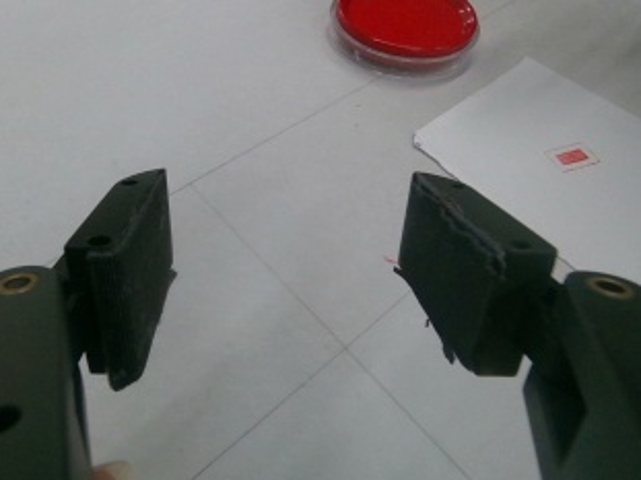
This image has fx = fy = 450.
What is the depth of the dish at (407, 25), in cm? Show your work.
Real size: about 7.2 cm
Opposite edges: (339, 35), (477, 35)
Size in pixels = 477 - 339 = 138 px
Distance from the camera = focal length * real size / size in pixels = 450 * 7.2 / 138 = 23.5 cm
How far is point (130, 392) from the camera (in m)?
0.14
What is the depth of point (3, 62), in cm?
22.8
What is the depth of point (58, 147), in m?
0.20
